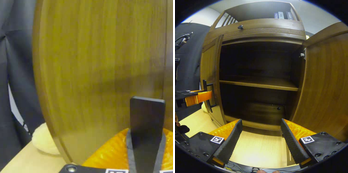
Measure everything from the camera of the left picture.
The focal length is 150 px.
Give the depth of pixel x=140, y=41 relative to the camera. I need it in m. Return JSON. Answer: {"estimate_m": 0.16}
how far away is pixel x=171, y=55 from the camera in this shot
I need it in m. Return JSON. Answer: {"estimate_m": 0.14}
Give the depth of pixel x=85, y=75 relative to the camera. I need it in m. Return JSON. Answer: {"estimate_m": 0.23}
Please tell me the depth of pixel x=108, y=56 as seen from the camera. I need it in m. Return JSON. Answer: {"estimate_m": 0.19}
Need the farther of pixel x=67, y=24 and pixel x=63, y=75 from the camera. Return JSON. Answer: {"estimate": "pixel x=63, y=75"}
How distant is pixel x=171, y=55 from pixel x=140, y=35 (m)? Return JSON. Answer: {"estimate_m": 0.05}
